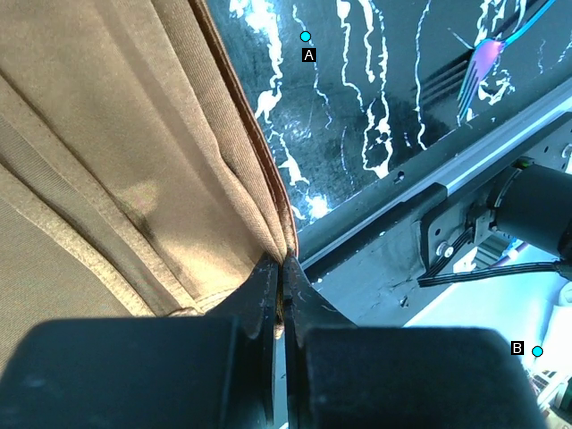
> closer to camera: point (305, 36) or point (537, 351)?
point (305, 36)
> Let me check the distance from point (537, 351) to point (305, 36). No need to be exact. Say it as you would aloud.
seven hundred sixty-four millimetres
